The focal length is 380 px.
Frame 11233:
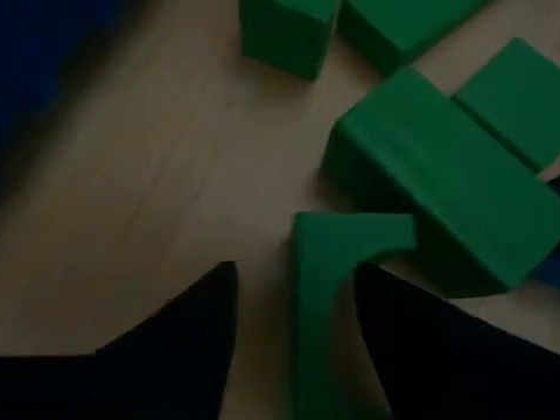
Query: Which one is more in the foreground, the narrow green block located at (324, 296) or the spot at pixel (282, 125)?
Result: the narrow green block located at (324, 296)
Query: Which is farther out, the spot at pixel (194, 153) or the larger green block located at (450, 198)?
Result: the spot at pixel (194, 153)
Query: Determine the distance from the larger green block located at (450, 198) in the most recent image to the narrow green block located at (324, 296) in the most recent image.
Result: 1.5 inches
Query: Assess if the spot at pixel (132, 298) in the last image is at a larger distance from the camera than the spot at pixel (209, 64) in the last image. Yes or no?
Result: no
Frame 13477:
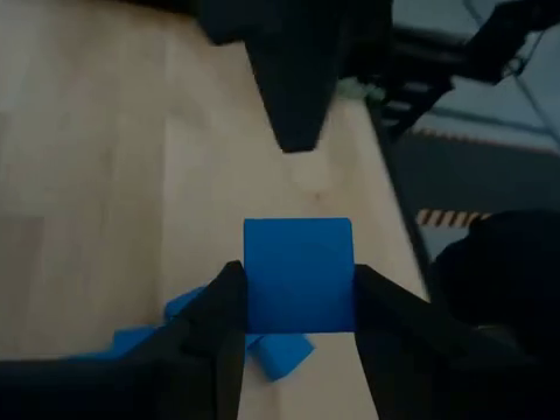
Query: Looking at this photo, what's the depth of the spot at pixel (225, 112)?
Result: 15.7 inches
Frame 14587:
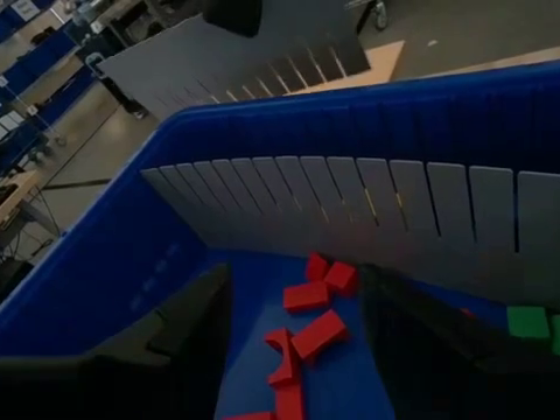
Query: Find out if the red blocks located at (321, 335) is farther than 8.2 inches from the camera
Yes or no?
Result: yes
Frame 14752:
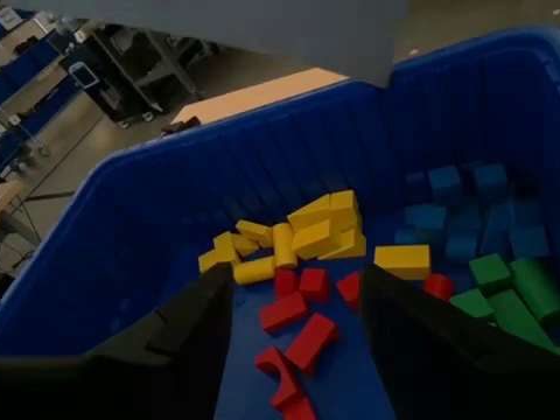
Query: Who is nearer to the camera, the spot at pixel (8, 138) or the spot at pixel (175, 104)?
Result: the spot at pixel (175, 104)
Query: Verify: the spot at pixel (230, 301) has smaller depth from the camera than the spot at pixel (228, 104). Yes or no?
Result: yes
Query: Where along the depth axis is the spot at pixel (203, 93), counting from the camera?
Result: 134.6 inches
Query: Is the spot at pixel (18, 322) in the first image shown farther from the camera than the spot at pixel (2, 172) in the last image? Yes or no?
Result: no
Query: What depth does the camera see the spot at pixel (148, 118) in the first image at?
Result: 5.0 inches
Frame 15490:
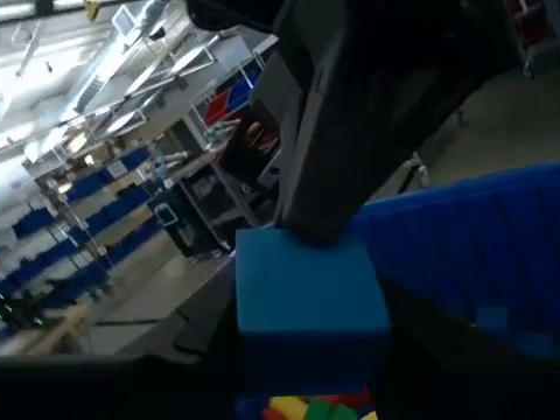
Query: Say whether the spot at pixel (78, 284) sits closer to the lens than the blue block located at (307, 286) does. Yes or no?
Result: no
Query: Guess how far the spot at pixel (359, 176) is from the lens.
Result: 3.8 inches
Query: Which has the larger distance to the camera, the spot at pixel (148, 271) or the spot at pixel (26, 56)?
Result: the spot at pixel (148, 271)
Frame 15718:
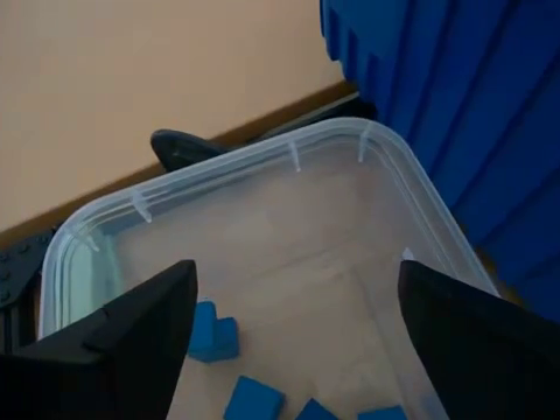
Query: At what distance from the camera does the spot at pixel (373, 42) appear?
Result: 11.4 inches
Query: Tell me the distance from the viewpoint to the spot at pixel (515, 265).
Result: 10.0 inches
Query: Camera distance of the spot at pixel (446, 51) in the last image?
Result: 8.6 inches
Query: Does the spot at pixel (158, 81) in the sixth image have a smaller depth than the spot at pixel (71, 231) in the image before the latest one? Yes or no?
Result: yes
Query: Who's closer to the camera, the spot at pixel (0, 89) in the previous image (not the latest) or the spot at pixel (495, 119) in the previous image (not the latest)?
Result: the spot at pixel (495, 119) in the previous image (not the latest)
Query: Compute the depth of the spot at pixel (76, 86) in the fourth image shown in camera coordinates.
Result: 192.5 inches
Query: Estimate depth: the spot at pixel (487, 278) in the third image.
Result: 14.8 inches
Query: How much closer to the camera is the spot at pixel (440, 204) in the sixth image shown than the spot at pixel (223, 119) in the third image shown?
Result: 14.4 inches
